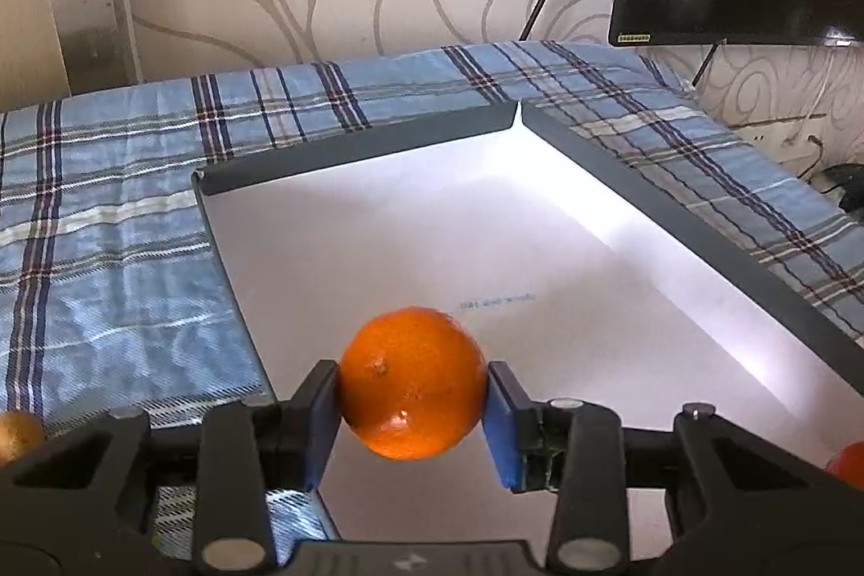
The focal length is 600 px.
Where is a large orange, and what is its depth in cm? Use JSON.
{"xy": [412, 375], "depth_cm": 13.2}
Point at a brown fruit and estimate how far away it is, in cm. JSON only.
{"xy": [14, 433], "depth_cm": 16.2}
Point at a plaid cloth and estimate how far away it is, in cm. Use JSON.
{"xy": [27, 258], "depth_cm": 25.8}
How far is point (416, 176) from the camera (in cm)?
29.6
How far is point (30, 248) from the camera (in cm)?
26.4
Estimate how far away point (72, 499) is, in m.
0.065
